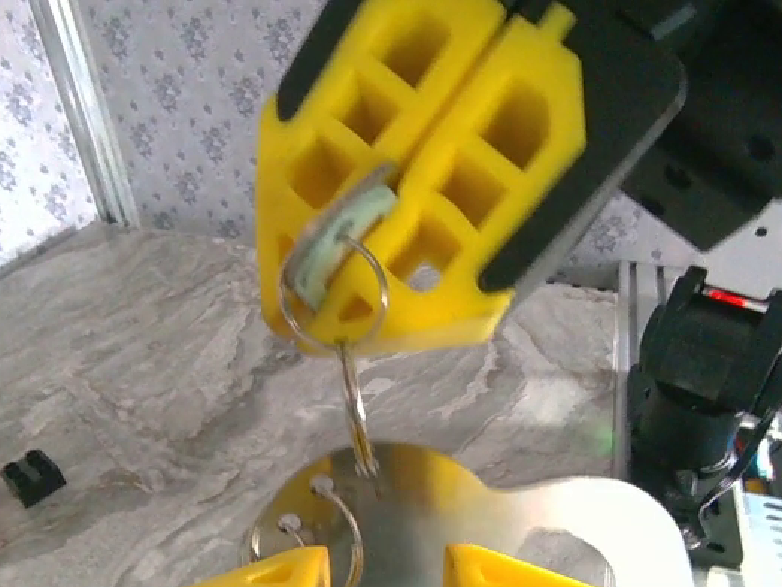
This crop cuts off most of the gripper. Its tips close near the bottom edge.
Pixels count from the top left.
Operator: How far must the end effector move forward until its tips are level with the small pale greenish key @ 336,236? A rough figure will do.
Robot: 0.02 m
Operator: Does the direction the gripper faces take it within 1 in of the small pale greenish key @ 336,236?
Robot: no
